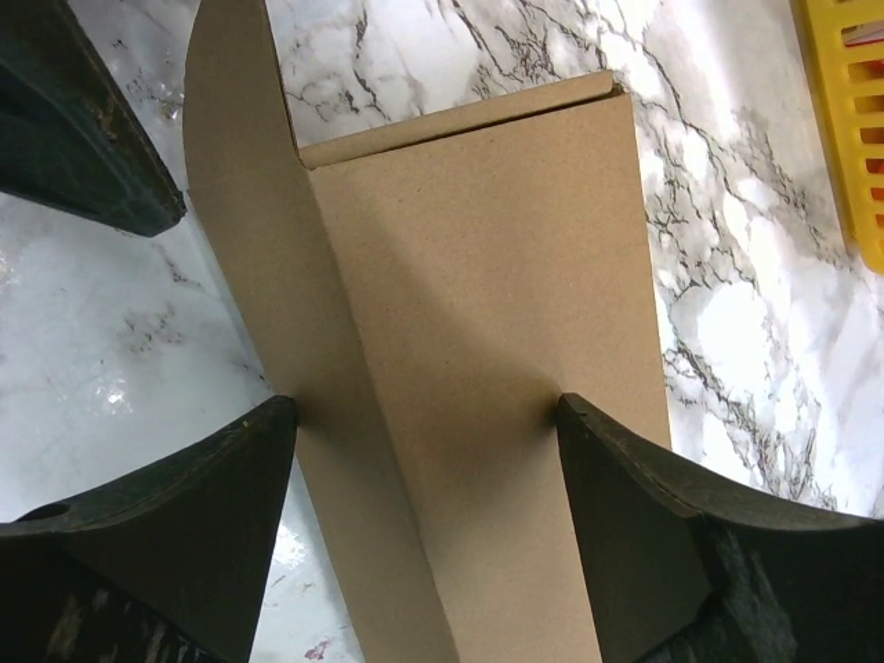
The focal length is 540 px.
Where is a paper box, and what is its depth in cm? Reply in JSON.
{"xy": [482, 264], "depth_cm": 12.7}
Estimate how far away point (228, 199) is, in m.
0.133
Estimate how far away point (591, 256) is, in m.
0.144
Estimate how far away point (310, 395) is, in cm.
14.4
